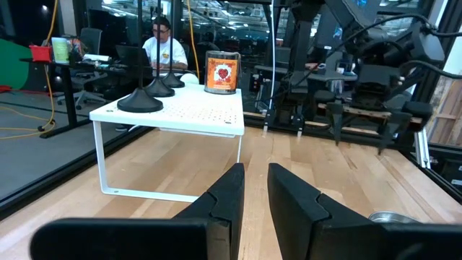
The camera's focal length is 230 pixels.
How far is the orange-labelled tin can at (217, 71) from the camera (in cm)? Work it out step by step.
Real size ≈ 7.2 cm
Edge pixels: (206, 71), (238, 73)
Size in the image = √((238 − 206)² + (73 − 71)²) = 32 px
Distance = focal length × real size ÷ size in the image = 230 × 7.2 ÷ 32 = 51.8 cm
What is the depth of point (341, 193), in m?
0.439
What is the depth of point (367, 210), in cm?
39.7
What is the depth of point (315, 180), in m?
0.476
